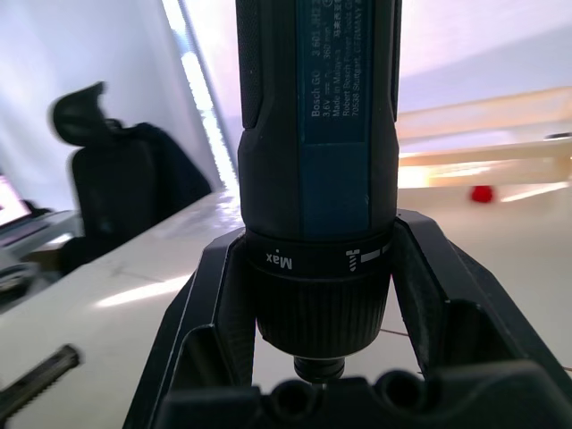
Point <193, 294> is how far from the camera?
1: 68 mm
2: 115 mm
=> 1: 68 mm
distance camera point <219, 270>
1: 72 mm
2: 34 mm
3: 329 mm
4: 154 mm
=> 1: 72 mm
Of point <288, 237> and point <467, 39>, which sits deeper in the scene?
1: point <467, 39>
2: point <288, 237>
=> 1: point <467, 39>
What distance is point <277, 231> from the camera at?
1: 36 mm
2: 75 mm
=> 2: 75 mm
